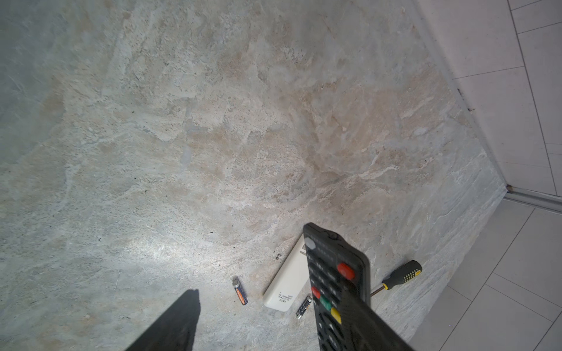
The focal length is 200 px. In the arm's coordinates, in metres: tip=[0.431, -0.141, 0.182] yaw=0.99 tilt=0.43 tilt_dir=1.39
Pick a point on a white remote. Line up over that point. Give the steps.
White remote: pixel (285, 287)
Where the gripper would land: (215, 190)
Offset right in the image ≈ 0.093 m
Offset up in the image ≈ -0.159 m
Image right, in the arm's axes = (cos(yaw), sin(yaw)) = (cos(0.99), sin(0.99)) = (0.549, 0.836)
Image up, in the arm's axes = (-sin(yaw), cos(yaw)) = (-0.836, 0.549)
Move = offset right × image right + offset up × image up = 0.093 × (0.549, 0.836) + (-0.159) × (-0.836, 0.549) = (0.184, -0.010) m
New position = tip + move = (0.431, -0.141) + (0.184, -0.010) = (0.615, -0.151) m
Length of the move = √(0.184² + (-0.010)²) = 0.184 m
Lined up before moving (within 0.02 m)? 0.184 ≥ 0.02, so no
